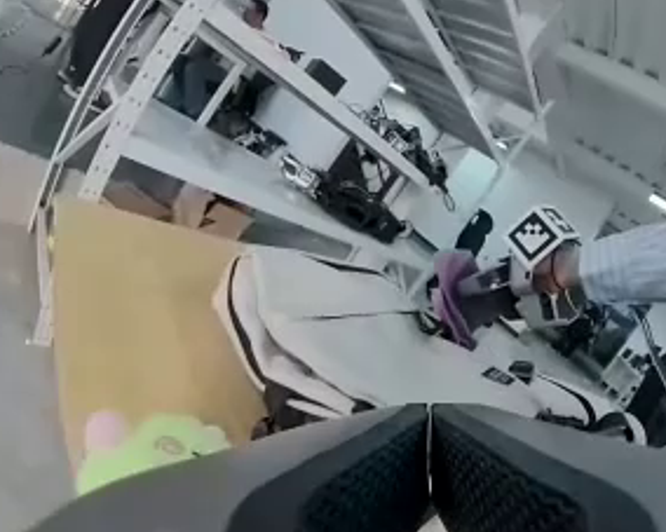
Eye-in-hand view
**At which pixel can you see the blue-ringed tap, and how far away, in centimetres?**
Not in frame

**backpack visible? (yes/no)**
Yes

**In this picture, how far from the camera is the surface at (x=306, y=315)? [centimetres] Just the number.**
30.4

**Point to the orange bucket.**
No orange bucket visible

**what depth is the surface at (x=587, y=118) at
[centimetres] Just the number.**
314.2

